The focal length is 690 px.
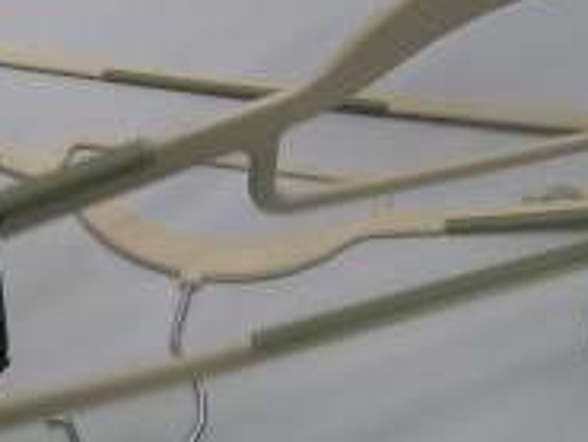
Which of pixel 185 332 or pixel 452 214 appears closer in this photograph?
pixel 185 332

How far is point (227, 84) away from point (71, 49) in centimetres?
9.3

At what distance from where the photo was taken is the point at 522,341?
0.269 meters

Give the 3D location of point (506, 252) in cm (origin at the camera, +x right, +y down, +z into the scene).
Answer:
(8.8, 1.3, 29.8)

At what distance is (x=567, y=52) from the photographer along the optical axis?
1.315ft

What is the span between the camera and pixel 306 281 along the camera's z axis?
0.915 feet

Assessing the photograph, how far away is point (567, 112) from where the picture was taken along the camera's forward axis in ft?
1.175

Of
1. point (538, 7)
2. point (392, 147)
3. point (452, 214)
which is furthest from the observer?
point (538, 7)

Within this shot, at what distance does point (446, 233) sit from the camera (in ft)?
0.993

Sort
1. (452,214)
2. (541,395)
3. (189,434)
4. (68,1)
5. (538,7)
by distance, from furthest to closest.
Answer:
(538,7) → (68,1) → (452,214) → (541,395) → (189,434)

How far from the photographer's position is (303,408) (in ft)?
0.797

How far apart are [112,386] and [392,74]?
0.746ft

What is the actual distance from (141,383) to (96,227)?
0.249ft

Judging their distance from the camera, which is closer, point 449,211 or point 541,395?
point 541,395

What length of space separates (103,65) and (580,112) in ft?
0.810

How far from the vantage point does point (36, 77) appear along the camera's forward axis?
1.154ft

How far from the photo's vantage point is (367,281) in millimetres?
281

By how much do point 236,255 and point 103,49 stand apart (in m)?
0.163

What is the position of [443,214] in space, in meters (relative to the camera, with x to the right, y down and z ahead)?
(0.064, -0.003, 0.306)

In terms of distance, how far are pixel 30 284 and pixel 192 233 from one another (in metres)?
0.069

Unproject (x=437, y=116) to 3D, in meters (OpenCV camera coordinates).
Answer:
(0.070, -0.053, 0.350)

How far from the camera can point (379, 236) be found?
29.8cm
